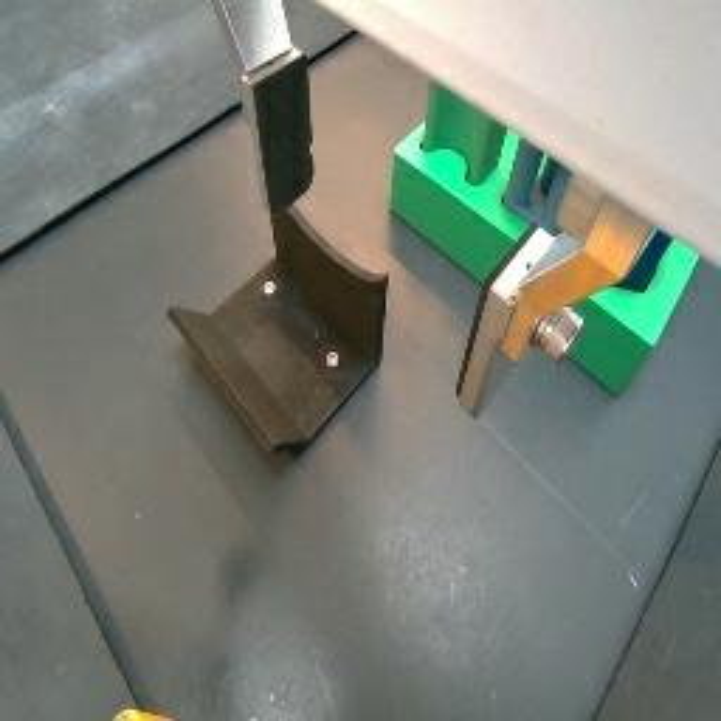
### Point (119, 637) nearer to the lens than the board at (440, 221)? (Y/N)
Y

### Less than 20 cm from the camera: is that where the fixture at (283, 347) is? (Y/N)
N

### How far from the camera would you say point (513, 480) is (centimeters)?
30.4 cm

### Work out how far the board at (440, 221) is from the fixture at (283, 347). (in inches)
6.3 in

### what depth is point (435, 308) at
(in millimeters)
370 mm

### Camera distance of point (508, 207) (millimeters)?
345 mm

